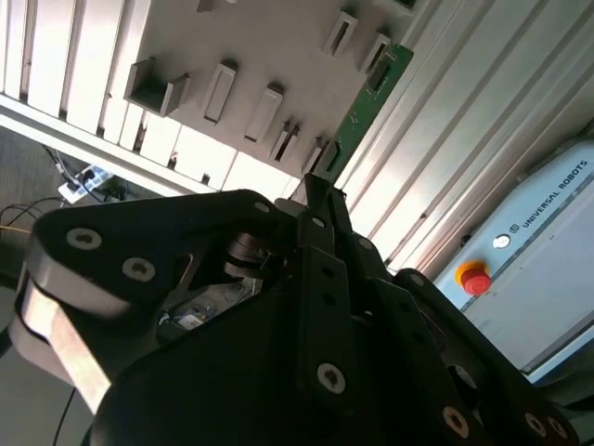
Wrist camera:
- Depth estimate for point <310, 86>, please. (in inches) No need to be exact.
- 14 in
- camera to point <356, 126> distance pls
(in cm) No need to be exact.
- 16 cm
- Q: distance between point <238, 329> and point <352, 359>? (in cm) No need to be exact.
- 2 cm
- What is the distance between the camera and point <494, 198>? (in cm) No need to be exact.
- 40 cm
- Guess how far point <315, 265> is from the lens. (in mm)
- 95 mm
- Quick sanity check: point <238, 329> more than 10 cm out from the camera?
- No
